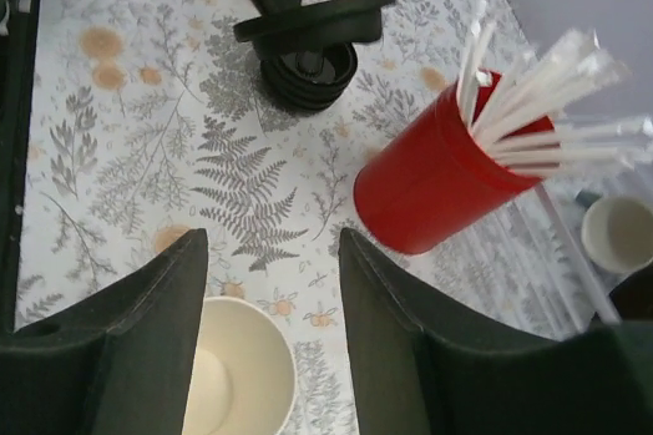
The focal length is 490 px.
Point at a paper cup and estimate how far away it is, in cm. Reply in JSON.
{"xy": [622, 231], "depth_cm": 52.0}
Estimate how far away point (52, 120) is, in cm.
40.7
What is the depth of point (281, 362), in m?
0.294
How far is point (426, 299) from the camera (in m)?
0.090
